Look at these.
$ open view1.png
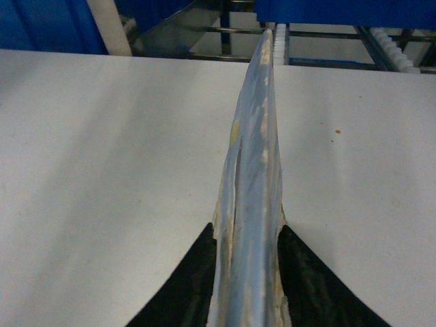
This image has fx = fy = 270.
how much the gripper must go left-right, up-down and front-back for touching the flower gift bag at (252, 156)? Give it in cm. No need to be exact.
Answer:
0 right, 3 up and 0 forward
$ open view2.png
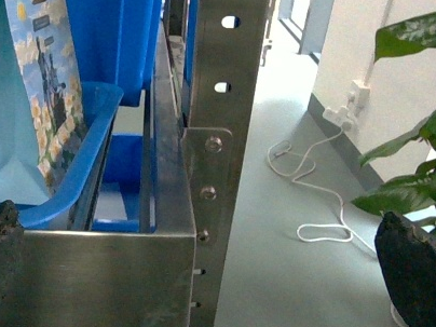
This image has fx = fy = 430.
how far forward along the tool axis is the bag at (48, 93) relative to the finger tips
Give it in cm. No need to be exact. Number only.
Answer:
18
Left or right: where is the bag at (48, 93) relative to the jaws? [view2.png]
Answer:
left
